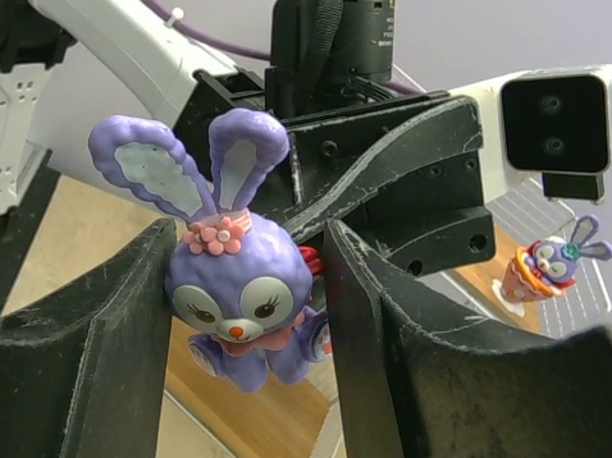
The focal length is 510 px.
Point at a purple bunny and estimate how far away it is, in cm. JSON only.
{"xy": [556, 257], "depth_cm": 43.0}
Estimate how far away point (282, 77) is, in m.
0.30
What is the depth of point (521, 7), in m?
0.74
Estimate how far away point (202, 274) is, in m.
0.11
